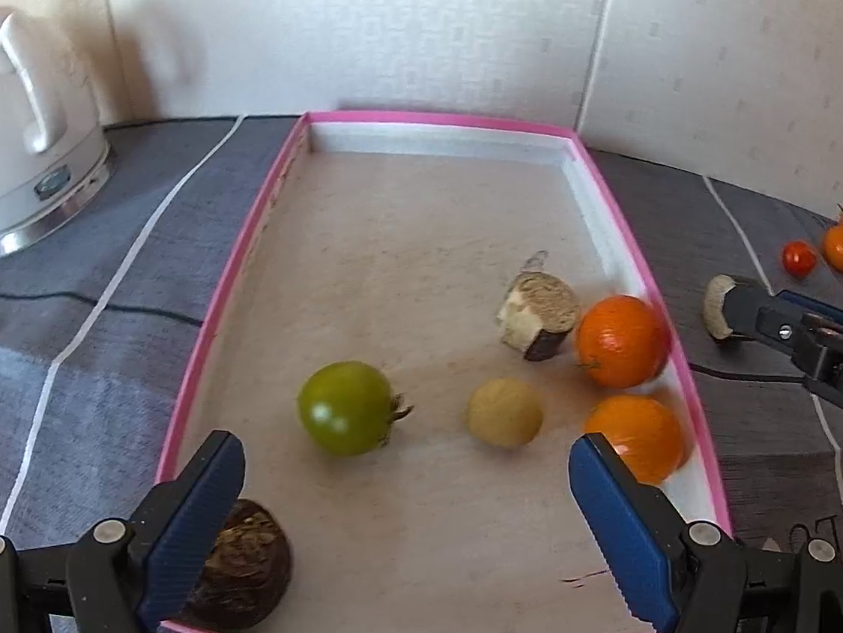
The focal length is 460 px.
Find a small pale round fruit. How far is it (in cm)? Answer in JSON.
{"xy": [503, 409], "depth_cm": 15.6}
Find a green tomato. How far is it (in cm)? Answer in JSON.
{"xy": [348, 406], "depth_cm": 14.7}
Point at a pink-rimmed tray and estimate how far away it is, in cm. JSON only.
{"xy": [386, 236], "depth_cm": 24.7}
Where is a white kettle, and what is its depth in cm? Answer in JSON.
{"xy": [19, 175], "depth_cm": 21.7}
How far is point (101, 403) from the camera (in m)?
0.17
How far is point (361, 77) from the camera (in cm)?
31.7
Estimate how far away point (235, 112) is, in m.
0.35
